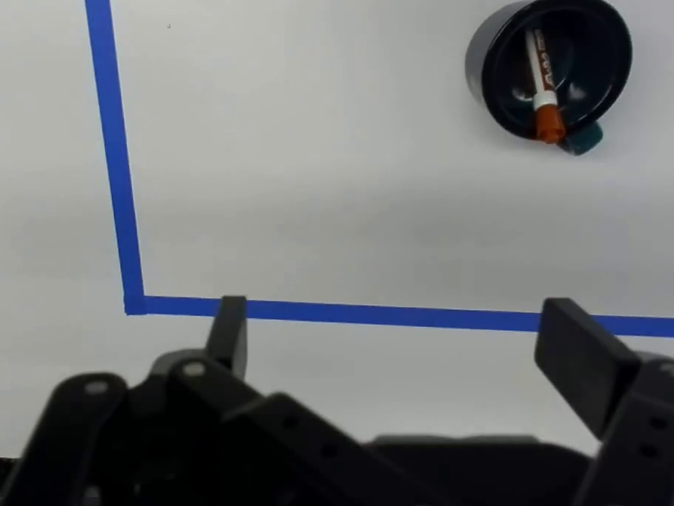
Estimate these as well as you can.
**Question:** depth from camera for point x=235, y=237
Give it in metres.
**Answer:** The camera is 0.569 metres from point x=235, y=237.

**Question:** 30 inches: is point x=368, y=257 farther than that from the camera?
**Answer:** nope

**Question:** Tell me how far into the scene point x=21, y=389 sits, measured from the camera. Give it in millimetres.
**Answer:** Depth: 660 millimetres.

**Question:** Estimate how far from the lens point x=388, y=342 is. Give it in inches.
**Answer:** I'd estimate 24.4 inches.

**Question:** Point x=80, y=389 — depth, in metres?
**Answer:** Approximately 0.101 metres.

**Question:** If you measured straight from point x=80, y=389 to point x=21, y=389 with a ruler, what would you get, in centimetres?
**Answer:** ~67.7 centimetres

